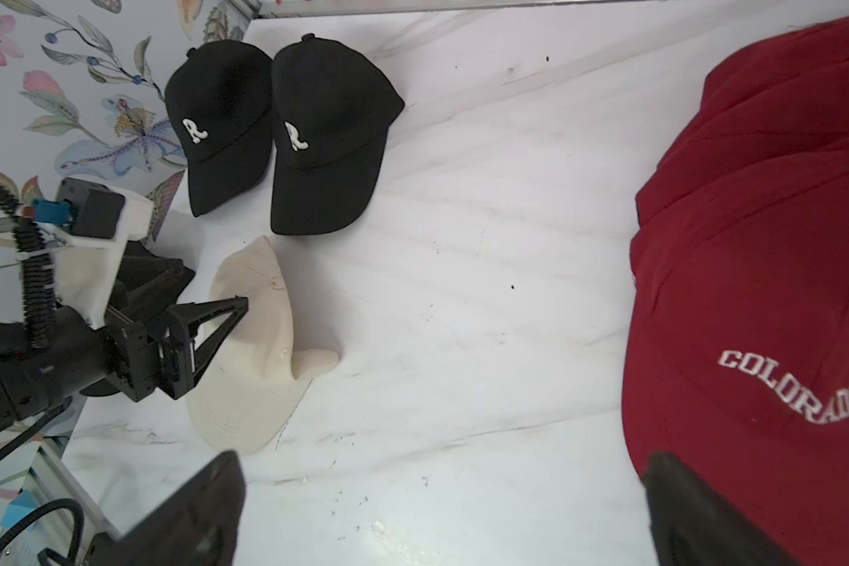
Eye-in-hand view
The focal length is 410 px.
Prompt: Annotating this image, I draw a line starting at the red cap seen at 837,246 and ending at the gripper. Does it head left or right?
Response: left

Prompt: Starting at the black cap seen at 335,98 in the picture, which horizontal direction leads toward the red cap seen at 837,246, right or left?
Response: right

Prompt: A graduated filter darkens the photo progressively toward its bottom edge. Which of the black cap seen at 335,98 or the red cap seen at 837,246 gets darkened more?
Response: the red cap

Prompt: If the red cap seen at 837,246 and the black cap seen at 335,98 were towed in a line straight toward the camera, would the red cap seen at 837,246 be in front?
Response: yes

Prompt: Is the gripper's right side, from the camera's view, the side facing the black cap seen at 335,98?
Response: no

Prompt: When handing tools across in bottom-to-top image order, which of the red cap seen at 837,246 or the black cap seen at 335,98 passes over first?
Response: the red cap

